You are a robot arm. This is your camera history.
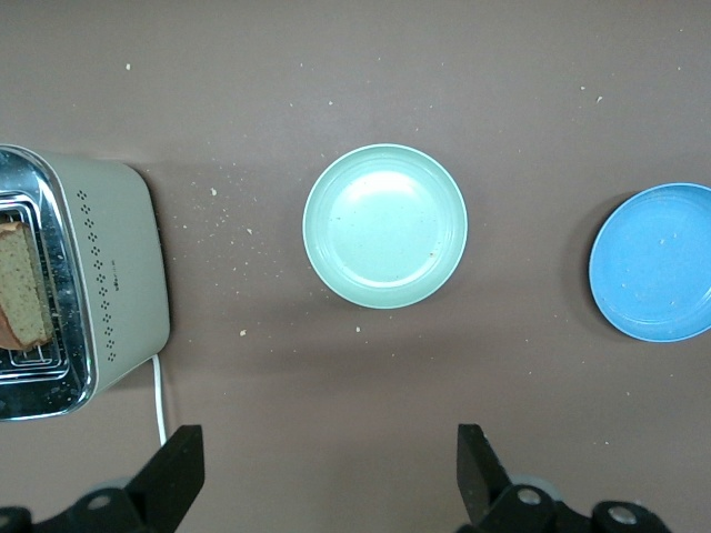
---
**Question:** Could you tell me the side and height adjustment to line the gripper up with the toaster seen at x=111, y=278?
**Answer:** To line the gripper up with the toaster seen at x=111, y=278, it should move 0.234 metres to the left and 0.033 metres up.

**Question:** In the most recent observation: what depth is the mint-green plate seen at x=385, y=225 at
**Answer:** The range from the camera to the mint-green plate seen at x=385, y=225 is 0.537 metres.

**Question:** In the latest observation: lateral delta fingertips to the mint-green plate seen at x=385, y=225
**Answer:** The TCP must translate sideways to align with the mint-green plate seen at x=385, y=225, by 0.043 metres to the right.

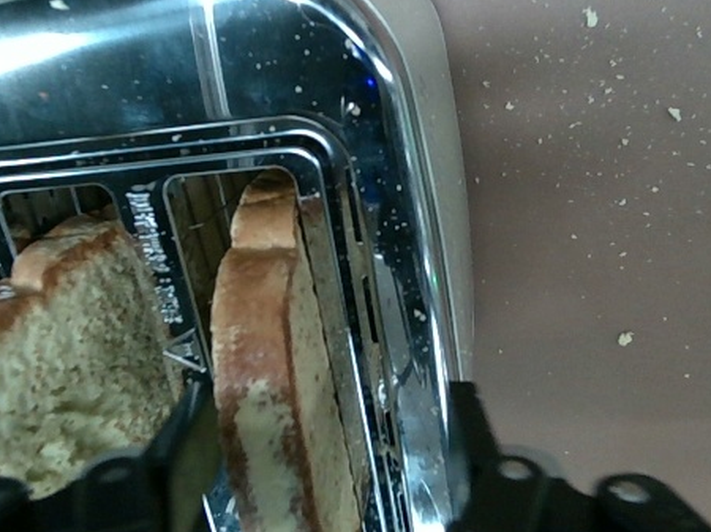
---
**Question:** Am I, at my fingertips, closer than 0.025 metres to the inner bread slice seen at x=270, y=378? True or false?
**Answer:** false

